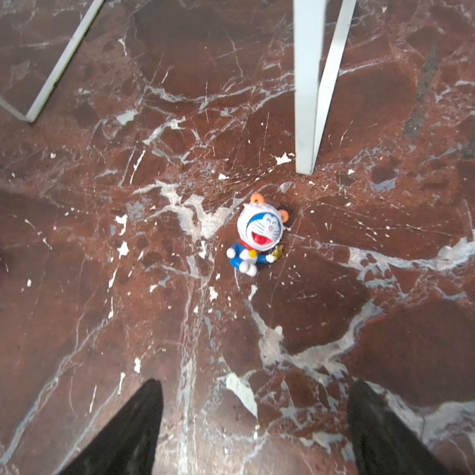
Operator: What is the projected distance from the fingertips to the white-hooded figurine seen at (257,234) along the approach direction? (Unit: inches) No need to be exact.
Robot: The along-axis distance from the fingertips to the white-hooded figurine seen at (257,234) works out to 4 in.
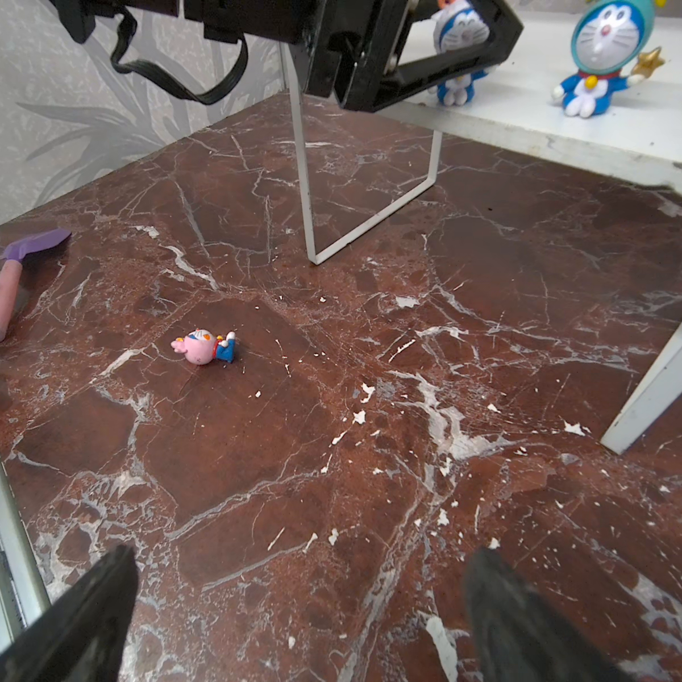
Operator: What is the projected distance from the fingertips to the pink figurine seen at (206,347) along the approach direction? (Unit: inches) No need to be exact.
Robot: The along-axis distance from the fingertips to the pink figurine seen at (206,347) works out to 9 in.
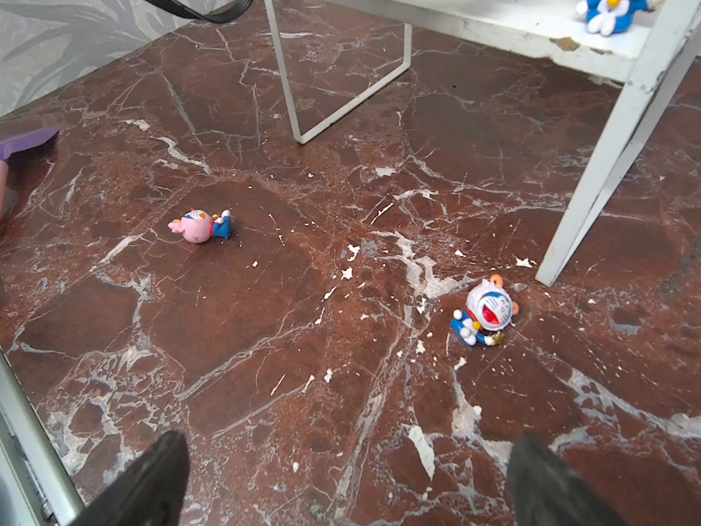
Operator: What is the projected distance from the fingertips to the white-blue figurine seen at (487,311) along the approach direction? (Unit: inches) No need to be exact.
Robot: The along-axis distance from the fingertips to the white-blue figurine seen at (487,311) works out to 6 in.
